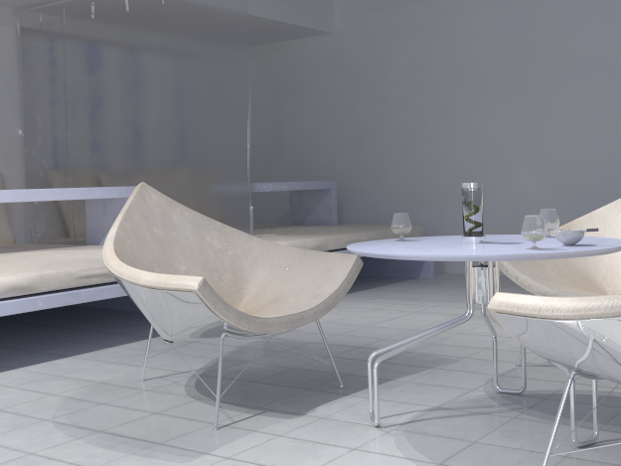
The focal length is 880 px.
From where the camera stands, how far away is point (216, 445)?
252 centimetres

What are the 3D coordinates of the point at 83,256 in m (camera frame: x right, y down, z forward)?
(-1.12, 0.12, 4.30)

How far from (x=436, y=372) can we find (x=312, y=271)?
2.06ft

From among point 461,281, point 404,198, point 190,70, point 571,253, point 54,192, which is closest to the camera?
point 571,253

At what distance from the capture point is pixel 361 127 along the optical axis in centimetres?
735

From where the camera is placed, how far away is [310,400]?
3012 mm

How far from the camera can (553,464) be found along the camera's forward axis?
232 cm

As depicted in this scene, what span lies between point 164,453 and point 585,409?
1319 millimetres

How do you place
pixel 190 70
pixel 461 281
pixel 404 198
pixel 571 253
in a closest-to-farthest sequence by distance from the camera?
pixel 571 253 < pixel 190 70 < pixel 461 281 < pixel 404 198

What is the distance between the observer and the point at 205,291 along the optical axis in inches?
101

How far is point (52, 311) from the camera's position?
210 inches

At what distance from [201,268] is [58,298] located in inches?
31.0

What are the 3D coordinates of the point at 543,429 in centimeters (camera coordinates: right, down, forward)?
(67, 57, 263)

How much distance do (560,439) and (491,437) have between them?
0.61 ft

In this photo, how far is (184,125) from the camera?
5051mm

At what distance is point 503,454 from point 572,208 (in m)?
4.33

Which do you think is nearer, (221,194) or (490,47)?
(221,194)

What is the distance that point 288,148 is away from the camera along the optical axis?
25.5ft

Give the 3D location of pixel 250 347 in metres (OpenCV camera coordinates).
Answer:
(-0.27, 0.52, 4.02)

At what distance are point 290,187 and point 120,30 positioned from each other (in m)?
1.83

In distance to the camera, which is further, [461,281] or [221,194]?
[461,281]

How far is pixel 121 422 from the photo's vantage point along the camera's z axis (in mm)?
2773

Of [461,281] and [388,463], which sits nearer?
[388,463]
